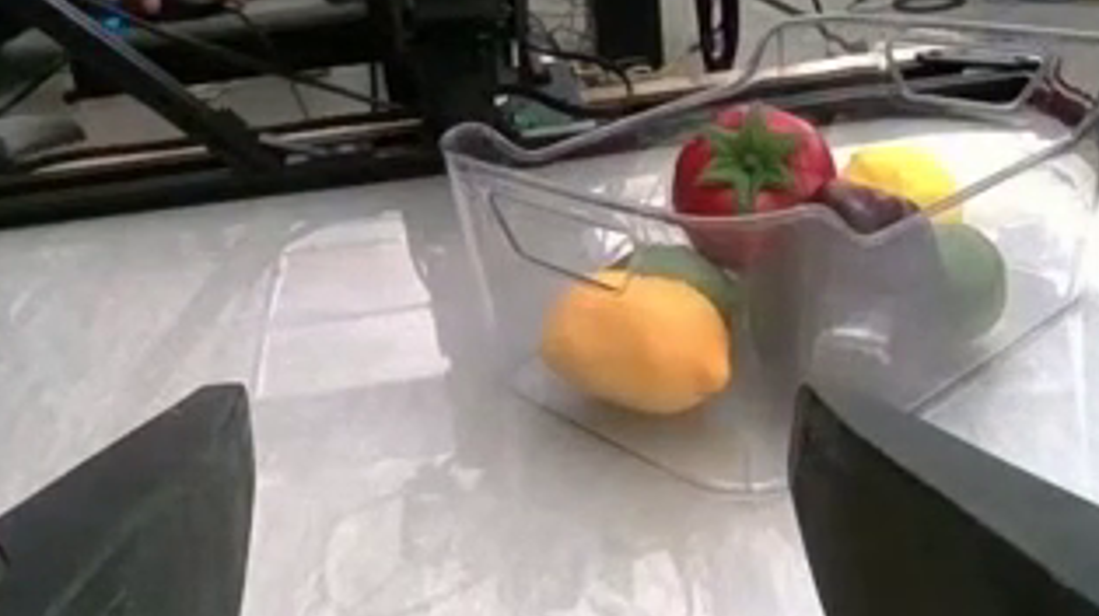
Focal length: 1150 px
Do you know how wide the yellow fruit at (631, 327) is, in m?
0.049 metres
